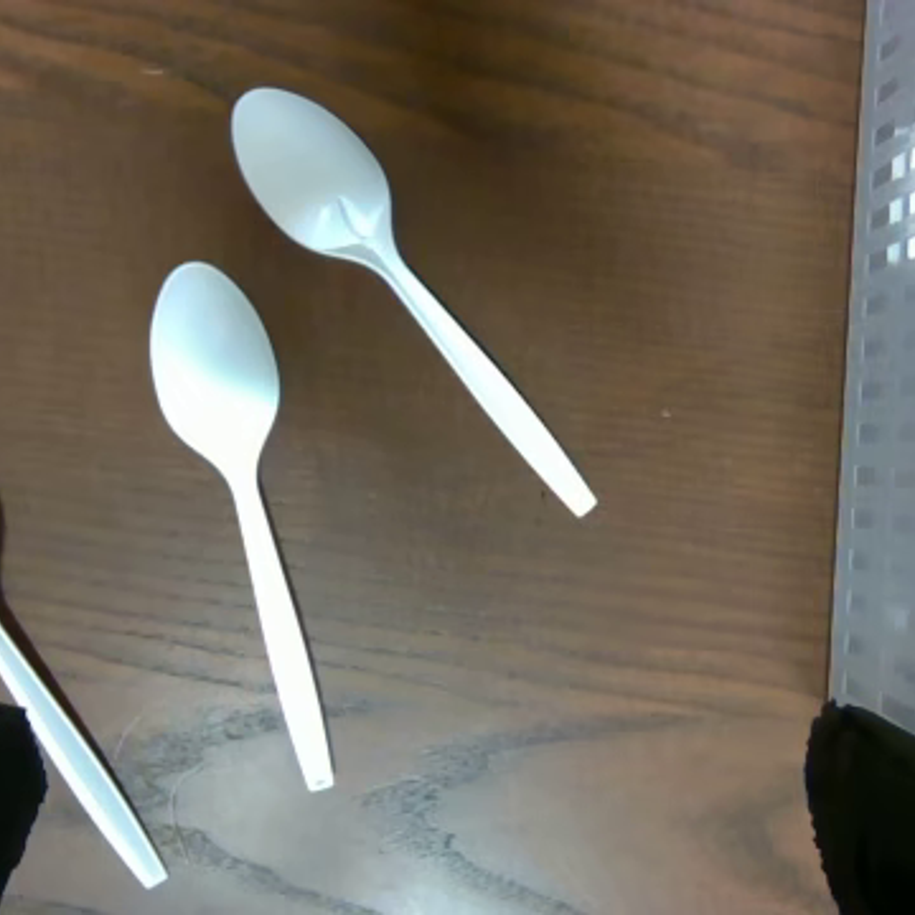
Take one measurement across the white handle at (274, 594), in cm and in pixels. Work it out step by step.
True span ≈ 10.1 cm
Edges: (247, 476), (319, 788)
Span in pixels = √((319 - 247)² + (788 - 476)²) = 320 px
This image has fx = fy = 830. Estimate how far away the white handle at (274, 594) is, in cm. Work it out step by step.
Distance from the camera = focal length · true span / span in pixels = 830 · 10.1 / 320 = 26.2 cm
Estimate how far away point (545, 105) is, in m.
0.263
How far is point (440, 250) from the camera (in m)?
0.261
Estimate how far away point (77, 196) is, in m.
0.251
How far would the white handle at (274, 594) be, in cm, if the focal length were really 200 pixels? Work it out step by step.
Distance from the camera = focal length · true span / span in pixels = 200 · 10.1 / 320 = 6.3 cm
